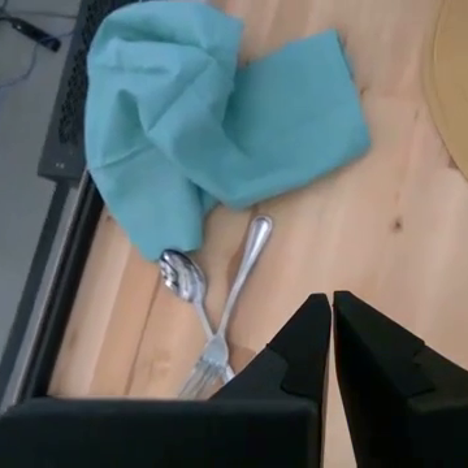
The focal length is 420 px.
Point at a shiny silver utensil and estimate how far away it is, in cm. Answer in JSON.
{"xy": [213, 359], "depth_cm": 40.0}
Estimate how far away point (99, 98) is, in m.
0.442
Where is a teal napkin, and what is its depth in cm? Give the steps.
Location: (211, 131)
Opposite edges: (89, 168), (328, 31)
Span in the image = √((328 − 89)² + (168 − 31)²) = 275 px
Physical span ≈ 27.8 cm
Distance = focal length × physical span / span in the image = 420 × 27.8 / 275 = 42.5 cm
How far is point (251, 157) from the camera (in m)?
0.417
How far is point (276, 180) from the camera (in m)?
0.393
